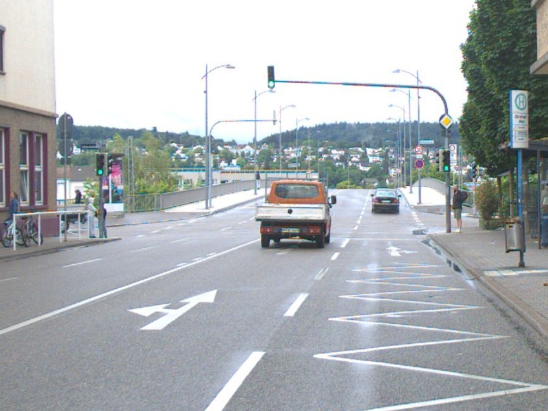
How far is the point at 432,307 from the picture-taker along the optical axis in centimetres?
1433

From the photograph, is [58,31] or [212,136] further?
[212,136]

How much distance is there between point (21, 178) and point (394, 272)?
20.2 metres

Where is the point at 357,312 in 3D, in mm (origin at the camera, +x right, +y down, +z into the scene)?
(1098, 1343, 13737)

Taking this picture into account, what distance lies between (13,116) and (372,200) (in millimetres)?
29426

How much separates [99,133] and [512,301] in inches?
1166

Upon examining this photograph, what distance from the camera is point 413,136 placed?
69.5 m

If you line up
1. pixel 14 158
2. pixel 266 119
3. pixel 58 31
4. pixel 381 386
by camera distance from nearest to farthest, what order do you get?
pixel 381 386 < pixel 14 158 < pixel 58 31 < pixel 266 119

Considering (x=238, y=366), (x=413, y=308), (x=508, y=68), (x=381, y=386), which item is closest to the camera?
(x=381, y=386)

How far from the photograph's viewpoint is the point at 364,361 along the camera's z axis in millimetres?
9828

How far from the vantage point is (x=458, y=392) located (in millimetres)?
8221

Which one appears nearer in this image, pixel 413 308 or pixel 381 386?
pixel 381 386

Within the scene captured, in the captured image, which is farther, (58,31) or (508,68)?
(58,31)

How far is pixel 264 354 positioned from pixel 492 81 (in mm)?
28937

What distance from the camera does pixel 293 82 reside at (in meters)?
41.4

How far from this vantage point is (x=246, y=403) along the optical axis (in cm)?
787

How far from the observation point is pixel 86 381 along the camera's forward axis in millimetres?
8938

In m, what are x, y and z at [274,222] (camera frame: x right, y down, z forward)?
(0.02, 0.47, 30.48)

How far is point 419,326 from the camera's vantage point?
481 inches

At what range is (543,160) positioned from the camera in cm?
3261

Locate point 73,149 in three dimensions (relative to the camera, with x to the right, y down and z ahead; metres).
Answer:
(-6.82, -1.83, 37.04)

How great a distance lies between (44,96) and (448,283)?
25.4 metres

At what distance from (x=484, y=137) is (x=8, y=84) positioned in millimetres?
17625
